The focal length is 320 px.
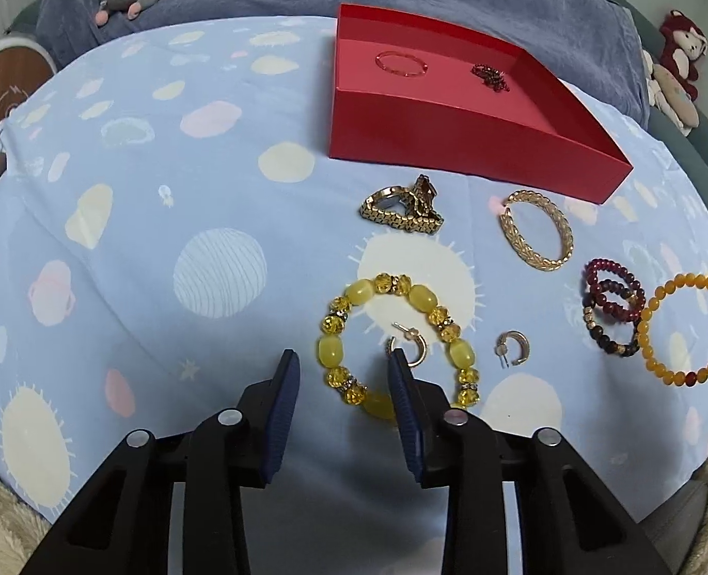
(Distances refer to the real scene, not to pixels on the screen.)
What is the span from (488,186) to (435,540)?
20.4 cm

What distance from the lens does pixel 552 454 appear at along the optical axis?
0.195 ft

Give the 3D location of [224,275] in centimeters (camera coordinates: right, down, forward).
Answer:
(-6.0, -0.5, 13.8)

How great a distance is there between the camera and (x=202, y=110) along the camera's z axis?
196 millimetres

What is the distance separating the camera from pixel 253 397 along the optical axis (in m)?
0.09

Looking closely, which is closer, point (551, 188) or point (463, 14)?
point (551, 188)

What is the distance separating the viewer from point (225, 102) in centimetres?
20.3

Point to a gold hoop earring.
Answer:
(412,346)

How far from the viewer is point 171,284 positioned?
13.2cm

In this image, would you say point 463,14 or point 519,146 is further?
point 463,14

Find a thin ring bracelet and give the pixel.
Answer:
[402, 62]

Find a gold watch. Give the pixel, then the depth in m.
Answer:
[402,208], 0.172 m

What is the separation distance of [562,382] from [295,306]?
0.467 ft

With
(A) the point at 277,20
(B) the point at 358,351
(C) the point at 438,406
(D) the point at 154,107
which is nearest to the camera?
(C) the point at 438,406

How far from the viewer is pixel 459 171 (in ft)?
0.62

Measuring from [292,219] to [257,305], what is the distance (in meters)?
0.05

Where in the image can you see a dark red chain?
(489,76)

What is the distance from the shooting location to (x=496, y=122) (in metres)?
0.15

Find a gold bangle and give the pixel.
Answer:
(539, 230)

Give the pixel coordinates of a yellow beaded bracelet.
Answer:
(336, 349)

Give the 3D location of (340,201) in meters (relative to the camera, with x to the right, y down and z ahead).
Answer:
(-0.007, -0.047, 0.168)

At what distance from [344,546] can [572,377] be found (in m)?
0.14

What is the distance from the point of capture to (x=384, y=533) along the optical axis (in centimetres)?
9.6
